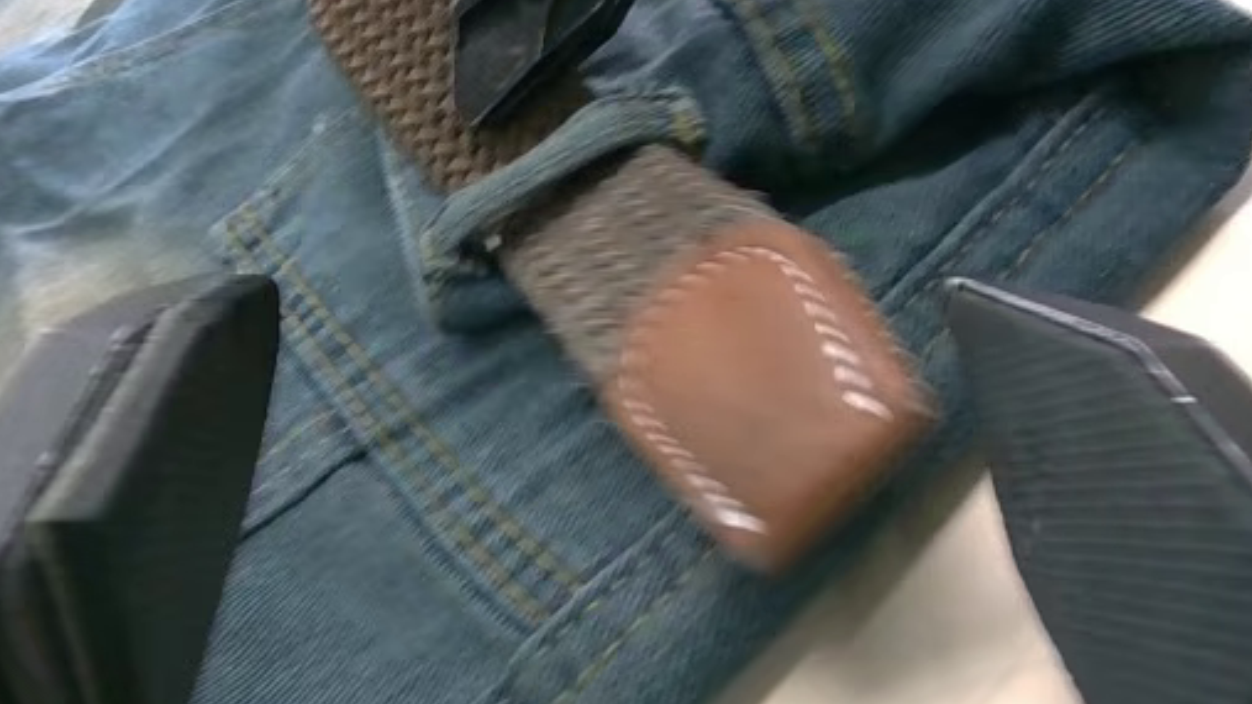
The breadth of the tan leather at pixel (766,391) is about 0.03 m.
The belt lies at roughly 0.12 m from the camera.
